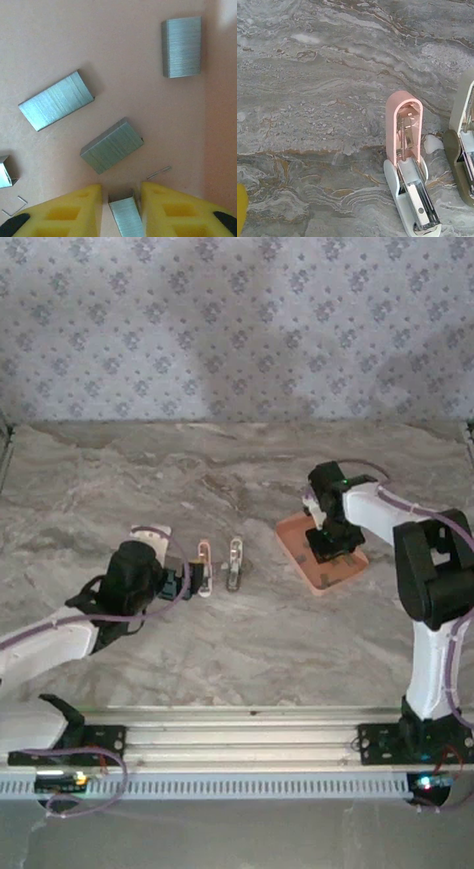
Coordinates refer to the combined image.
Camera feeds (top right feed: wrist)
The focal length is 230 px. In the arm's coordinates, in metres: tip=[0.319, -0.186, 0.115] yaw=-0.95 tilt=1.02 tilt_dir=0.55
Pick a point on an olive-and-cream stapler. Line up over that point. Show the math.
Olive-and-cream stapler: at (471, 139)
Going straight down, the gripper lands at: (346, 225)
Offset right in the image ≈ 0.105 m
Offset up in the image ≈ 0.065 m
Image right, in the arm's axes = (cos(yaw), sin(yaw)) = (cos(-0.95), sin(-0.95)) = (0.582, -0.813)
Image up, in the arm's axes = (-sin(yaw), cos(yaw)) = (0.813, 0.582)
Move = offset right * image right + offset up * image up = 0.105 * (0.582, -0.813) + 0.065 * (0.813, 0.582) = (0.114, -0.048) m
Goal = tip + move = (0.319, -0.186) + (0.114, -0.048) = (0.433, -0.234) m
Length of the move = sqrt(0.114^2 + (-0.048)^2) = 0.124 m
Already lined up (within 0.02 m)? 0.124 >= 0.02, so no
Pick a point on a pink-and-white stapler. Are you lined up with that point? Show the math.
Pink-and-white stapler: at (409, 162)
Going straight down, the gripper lands at: (346, 225)
Offset right in the image ≈ 0.047 m
Offset up in the image ≈ 0.042 m
Image right, in the arm's axes = (cos(yaw), sin(yaw)) = (cos(-0.95), sin(-0.95)) = (0.582, -0.813)
Image up, in the arm's axes = (-sin(yaw), cos(yaw)) = (0.813, 0.582)
Move = offset right * image right + offset up * image up = 0.047 * (0.582, -0.813) + 0.042 * (0.813, 0.582) = (0.061, -0.014) m
Goal = tip + move = (0.319, -0.186) + (0.061, -0.014) = (0.380, -0.200) m
Length of the move = sqrt(0.061^2 + (-0.014)^2) = 0.063 m
Lined up (within 0.02 m)? 0.063 >= 0.02, so no
